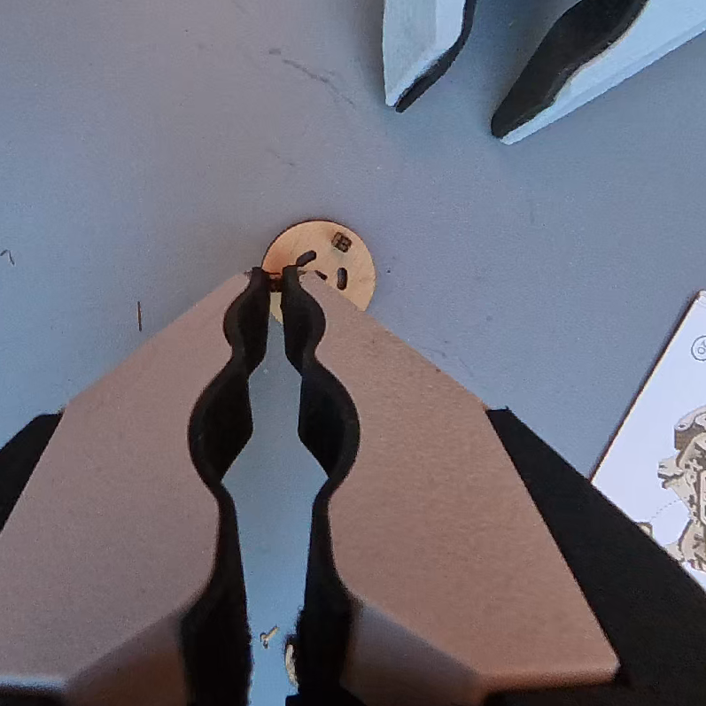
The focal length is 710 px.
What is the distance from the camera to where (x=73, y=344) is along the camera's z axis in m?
0.16

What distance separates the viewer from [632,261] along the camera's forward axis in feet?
0.58

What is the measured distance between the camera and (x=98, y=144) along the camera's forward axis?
146 mm

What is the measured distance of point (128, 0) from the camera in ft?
0.46

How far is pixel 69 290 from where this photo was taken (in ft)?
0.50

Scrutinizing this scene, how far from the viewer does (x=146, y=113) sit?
14.7cm

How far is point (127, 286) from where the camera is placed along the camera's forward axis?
155mm

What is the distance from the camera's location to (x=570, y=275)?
0.17m

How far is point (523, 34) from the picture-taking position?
15.8cm
